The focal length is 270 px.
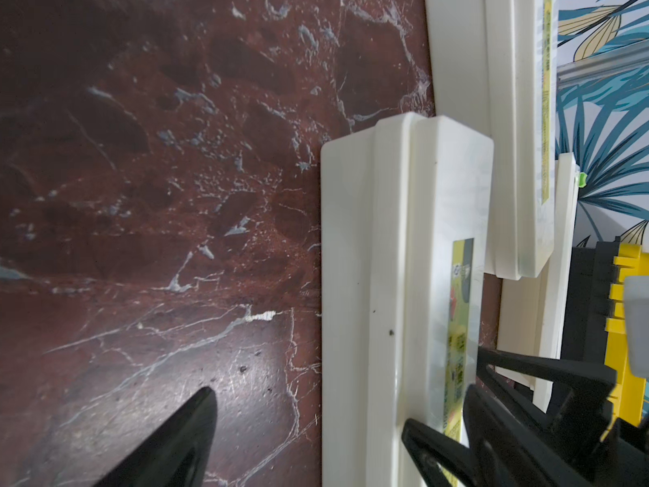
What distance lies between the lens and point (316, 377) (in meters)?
0.215

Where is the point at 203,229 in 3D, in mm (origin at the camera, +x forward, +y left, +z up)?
(154, 66, 7)

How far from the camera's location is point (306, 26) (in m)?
0.181

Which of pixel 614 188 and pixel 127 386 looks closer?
pixel 127 386

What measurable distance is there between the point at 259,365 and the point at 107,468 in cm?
8.1

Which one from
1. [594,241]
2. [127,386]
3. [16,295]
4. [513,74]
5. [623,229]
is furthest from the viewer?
[594,241]

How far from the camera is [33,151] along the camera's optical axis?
4.45 inches

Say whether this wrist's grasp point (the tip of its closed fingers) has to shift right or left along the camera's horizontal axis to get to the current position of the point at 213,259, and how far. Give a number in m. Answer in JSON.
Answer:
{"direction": "left", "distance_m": 0.068}

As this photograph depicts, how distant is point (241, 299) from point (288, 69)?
0.461ft

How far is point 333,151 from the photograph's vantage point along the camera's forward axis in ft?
0.591

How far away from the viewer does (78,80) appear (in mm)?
119

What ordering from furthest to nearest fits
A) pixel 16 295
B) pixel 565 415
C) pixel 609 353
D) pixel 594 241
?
1. pixel 594 241
2. pixel 609 353
3. pixel 565 415
4. pixel 16 295

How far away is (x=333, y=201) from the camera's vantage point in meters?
0.184

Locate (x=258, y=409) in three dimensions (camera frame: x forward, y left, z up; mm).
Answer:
(185, 44, -104)

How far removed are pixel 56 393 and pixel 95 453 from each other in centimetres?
3.4

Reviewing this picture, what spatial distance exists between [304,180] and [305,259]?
52mm

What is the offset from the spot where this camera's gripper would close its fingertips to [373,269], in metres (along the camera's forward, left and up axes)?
(0.063, -0.024, 0.036)

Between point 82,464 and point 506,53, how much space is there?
14.94 inches

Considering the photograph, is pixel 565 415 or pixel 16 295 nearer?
pixel 16 295

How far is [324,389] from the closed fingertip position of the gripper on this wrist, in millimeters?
126

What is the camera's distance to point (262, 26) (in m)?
0.163

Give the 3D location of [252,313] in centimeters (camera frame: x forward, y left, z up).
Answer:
(17.6, 4.5, -4.2)

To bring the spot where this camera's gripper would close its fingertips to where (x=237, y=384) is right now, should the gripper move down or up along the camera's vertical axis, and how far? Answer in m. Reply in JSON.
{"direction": "down", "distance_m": 0.033}

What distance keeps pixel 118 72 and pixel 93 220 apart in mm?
63

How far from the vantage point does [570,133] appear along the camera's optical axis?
0.618 meters

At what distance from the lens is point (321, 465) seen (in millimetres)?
227

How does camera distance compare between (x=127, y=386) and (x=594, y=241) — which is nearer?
(x=127, y=386)
